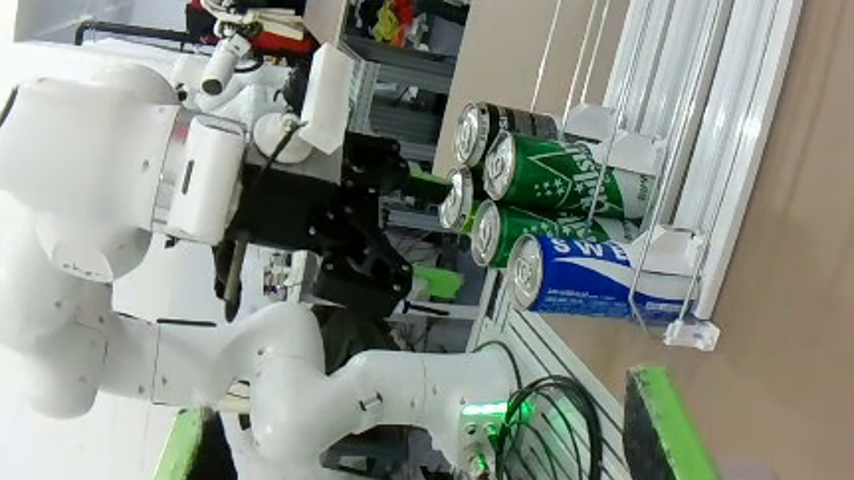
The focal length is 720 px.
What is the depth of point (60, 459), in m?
2.95
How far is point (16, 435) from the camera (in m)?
2.96
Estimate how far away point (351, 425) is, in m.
0.95
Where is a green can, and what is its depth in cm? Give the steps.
Position in the image: (539, 175)
Opposite edges: (563, 214), (573, 143)
Size in pixels = √((573 − 563)² + (214 − 143)²) = 72 px
Real size ≈ 5.5 cm
Distance from the camera = focal length × real size ÷ size in pixels = 720 × 5.5 ÷ 72 = 55.0 cm
